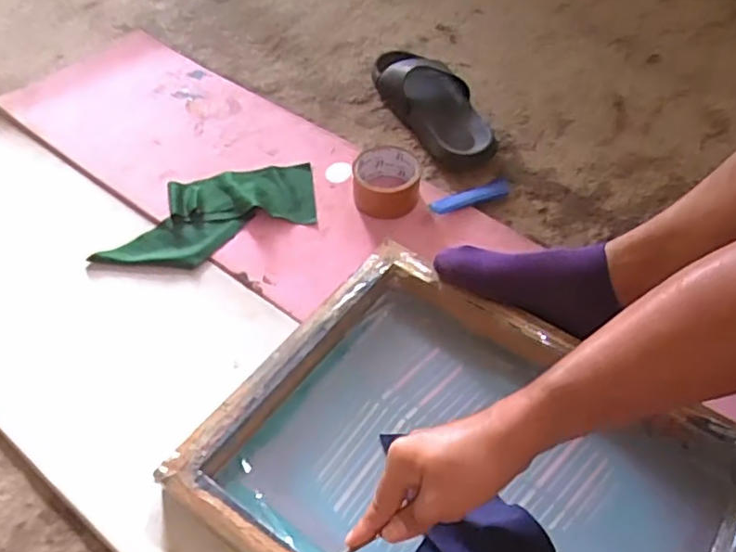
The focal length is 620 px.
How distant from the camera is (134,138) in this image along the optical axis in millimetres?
866

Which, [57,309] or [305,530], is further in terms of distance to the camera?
[57,309]

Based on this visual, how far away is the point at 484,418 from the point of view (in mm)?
456

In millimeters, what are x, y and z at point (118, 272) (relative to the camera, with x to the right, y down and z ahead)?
(-291, -4, 727)

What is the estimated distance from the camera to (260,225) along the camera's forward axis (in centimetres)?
75.7

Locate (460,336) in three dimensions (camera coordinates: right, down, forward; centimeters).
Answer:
(9.8, 6.4, 65.3)

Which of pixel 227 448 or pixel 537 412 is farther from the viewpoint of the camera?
pixel 227 448

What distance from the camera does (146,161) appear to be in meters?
0.83

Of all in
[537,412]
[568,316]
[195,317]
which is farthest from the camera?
[195,317]

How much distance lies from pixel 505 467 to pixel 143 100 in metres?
0.75

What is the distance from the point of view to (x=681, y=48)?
99.2 cm

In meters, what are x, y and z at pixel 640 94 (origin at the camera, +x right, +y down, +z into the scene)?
(0.414, -0.276, 0.936)

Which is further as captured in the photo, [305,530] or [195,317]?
[195,317]

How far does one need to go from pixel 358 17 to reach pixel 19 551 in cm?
89.9

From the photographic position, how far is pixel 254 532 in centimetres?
51.3

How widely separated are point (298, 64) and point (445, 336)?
1.849 ft

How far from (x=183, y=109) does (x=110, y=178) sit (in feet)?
0.53

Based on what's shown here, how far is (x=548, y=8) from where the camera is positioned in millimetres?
1117

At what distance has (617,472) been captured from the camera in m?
0.57

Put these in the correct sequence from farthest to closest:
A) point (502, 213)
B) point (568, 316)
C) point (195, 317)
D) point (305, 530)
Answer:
point (502, 213), point (195, 317), point (568, 316), point (305, 530)

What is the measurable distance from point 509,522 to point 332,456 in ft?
0.55

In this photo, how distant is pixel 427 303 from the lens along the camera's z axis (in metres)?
0.67

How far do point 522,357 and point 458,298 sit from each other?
89mm
